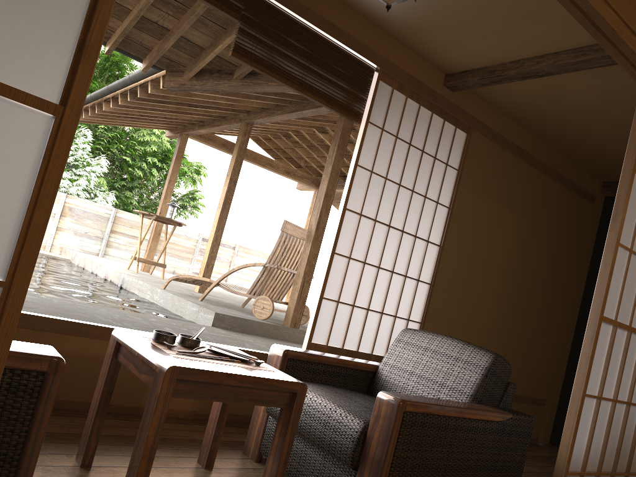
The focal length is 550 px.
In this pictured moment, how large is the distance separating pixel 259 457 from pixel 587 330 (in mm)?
1498

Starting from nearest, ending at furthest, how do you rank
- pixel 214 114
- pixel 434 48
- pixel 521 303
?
pixel 434 48 → pixel 521 303 → pixel 214 114

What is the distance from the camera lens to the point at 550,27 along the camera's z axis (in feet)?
9.64

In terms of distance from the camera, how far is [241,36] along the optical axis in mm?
2968

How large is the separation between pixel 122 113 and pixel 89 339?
4455 millimetres

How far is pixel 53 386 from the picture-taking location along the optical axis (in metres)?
1.25

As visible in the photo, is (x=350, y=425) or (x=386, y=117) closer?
(x=350, y=425)

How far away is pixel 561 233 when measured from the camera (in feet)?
16.2

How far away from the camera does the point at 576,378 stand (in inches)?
81.1

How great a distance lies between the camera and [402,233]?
3.75 metres

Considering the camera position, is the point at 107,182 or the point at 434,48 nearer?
the point at 434,48

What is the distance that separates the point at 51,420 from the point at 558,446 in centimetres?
446

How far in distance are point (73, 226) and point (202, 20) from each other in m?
5.36

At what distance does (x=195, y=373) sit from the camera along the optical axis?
1682mm

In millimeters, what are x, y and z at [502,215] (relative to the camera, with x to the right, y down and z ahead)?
(1468, -273, 4390)

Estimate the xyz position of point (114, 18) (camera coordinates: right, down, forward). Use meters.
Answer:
(-1.44, -1.63, 3.89)

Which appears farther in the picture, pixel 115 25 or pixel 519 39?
pixel 115 25

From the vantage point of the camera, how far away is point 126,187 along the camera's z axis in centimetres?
1667

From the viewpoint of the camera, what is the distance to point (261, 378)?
183 centimetres

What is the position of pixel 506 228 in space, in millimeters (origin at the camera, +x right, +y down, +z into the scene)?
(1520, -166, 4439)

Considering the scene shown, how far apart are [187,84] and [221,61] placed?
1.11 feet

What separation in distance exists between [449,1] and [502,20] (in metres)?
0.31

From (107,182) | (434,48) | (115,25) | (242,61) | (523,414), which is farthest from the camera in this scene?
(107,182)
